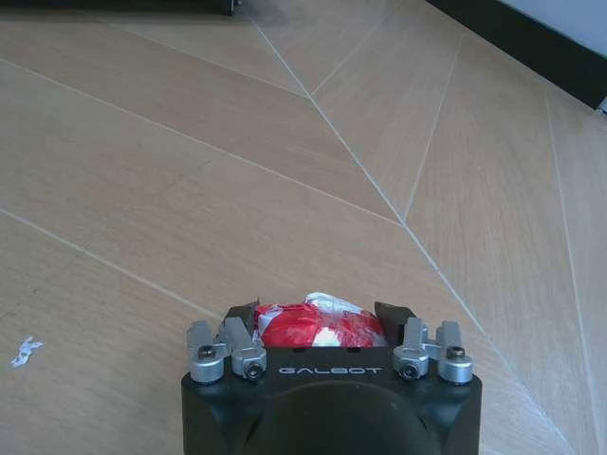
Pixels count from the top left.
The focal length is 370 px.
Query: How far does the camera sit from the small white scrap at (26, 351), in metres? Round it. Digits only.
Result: 0.19
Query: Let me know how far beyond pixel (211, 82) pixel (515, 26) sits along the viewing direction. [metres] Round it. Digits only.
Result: 0.29
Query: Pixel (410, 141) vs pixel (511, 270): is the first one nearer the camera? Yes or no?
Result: no
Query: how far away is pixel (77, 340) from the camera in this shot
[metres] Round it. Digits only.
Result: 0.20
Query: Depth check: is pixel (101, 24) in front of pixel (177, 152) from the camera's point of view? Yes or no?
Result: no
